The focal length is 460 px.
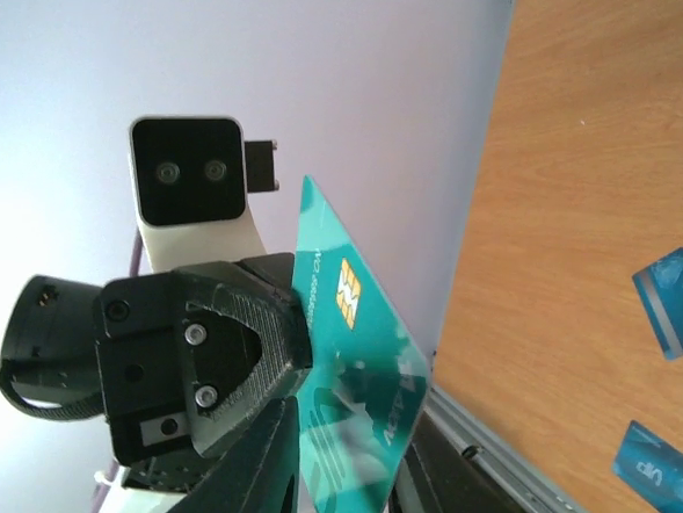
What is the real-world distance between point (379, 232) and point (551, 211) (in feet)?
0.943

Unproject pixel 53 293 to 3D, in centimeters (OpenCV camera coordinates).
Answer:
(-14.3, 1.8, 22.4)

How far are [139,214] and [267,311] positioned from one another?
0.311 feet

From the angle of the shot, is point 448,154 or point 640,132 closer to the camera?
point 640,132

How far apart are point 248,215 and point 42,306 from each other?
11.4cm

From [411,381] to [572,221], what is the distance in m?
0.516

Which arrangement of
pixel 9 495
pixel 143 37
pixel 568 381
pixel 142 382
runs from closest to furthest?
1. pixel 142 382
2. pixel 568 381
3. pixel 143 37
4. pixel 9 495

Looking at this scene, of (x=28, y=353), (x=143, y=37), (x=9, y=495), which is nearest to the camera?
(x=28, y=353)

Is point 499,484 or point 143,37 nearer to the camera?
point 499,484

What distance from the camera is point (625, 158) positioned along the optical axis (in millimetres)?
461

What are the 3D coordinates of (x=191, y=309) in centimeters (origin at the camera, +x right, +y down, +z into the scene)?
(-5.1, 1.8, 15.4)

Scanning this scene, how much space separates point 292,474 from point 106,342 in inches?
4.17

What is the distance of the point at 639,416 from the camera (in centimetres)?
40.0

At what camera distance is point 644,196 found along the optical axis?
43.3 centimetres

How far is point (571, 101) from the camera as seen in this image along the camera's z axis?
548mm

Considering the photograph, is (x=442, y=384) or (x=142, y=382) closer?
(x=142, y=382)

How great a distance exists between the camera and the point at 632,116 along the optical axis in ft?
1.509

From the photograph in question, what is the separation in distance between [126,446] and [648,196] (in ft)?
1.543

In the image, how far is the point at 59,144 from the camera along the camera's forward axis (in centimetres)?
61.4

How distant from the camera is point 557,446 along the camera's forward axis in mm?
479

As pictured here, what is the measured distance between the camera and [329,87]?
0.709 metres

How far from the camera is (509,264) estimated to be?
60.8 centimetres

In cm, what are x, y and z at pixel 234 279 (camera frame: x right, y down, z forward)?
(-3.2, 0.7, 13.6)
